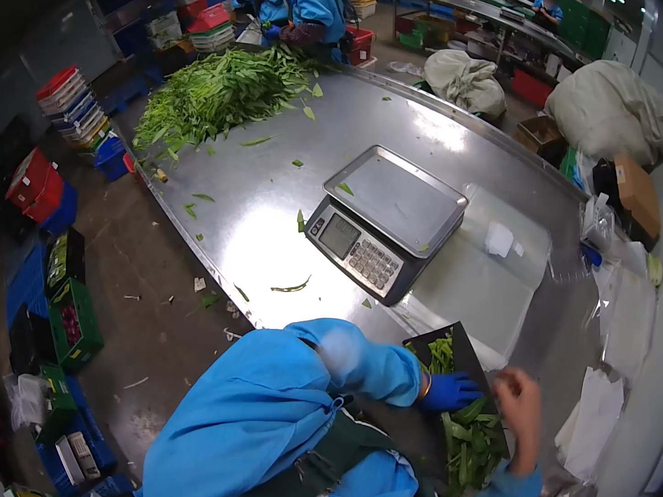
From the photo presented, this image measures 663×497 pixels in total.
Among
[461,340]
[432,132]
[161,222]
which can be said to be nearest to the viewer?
[461,340]

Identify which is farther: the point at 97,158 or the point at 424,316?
the point at 97,158

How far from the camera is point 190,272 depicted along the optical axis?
1.569m

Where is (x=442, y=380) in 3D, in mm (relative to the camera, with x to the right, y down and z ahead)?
(212, 247, 453)

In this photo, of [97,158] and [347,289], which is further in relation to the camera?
[97,158]

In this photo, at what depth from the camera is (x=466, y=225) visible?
0.731 meters

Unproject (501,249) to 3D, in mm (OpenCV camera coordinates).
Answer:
(475, 5, 672)

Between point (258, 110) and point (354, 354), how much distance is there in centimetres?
107.0

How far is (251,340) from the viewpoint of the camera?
0.270 m

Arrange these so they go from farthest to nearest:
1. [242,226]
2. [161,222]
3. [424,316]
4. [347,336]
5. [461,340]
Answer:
[161,222]
[242,226]
[424,316]
[461,340]
[347,336]

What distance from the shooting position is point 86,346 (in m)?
1.176

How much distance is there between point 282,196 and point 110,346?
5.094ft

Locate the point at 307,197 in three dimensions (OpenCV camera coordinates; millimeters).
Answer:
(-72, -156, 842)

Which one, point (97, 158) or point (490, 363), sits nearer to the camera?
point (490, 363)

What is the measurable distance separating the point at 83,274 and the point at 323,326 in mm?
2297

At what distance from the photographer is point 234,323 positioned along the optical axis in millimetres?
1354

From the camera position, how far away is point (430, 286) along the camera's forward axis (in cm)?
66.5

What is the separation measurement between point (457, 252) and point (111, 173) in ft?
9.324

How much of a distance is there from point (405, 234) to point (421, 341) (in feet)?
0.844

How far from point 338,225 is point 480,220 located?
421 millimetres

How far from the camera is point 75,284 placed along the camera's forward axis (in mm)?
1379

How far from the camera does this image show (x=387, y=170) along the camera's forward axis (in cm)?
73.7

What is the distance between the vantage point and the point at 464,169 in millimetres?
846
